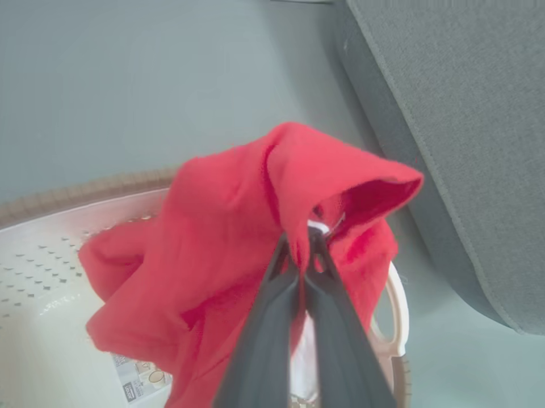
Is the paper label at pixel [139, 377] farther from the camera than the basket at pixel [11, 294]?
Yep
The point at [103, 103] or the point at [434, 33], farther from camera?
point at [103, 103]
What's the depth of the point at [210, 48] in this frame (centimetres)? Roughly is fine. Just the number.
41
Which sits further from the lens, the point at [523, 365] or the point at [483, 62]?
point at [523, 365]
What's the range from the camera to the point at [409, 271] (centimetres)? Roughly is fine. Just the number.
42
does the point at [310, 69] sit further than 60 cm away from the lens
Nope
